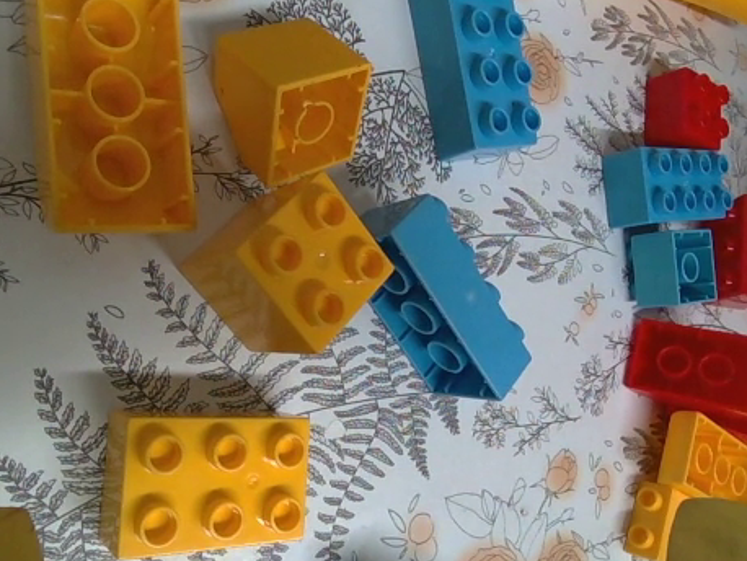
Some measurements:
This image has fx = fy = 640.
Suppose you drive the end effector forward by 7.7 cm. Would you still come up short of the blue brick at pixel (468,28)?
yes
Check whether the blue brick at pixel (468,28) lies right of the TCP.
yes
What about the blue lego at pixel (442,313), within 20 cm of the jaw tips?
yes
Up or down, going by the wrist camera, to point the end effector at the blue brick at pixel (468,28)?
up
